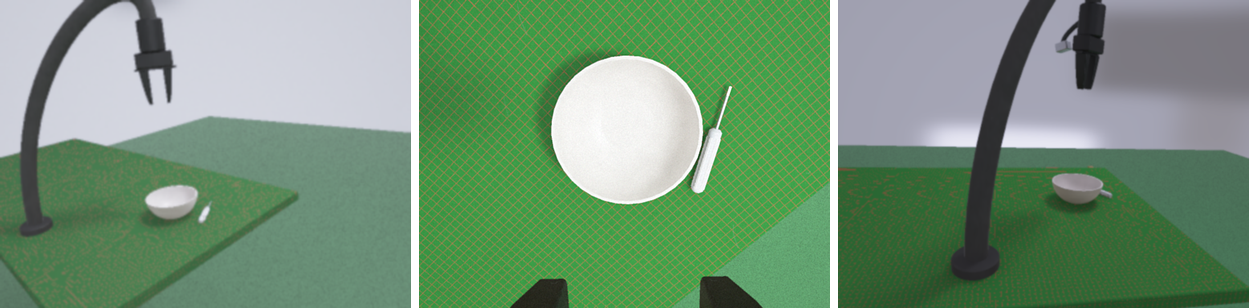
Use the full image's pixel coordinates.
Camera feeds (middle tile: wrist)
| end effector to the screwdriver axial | 30.9 cm. |
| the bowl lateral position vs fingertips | 0.3 cm to the left. |
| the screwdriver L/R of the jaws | Right. |
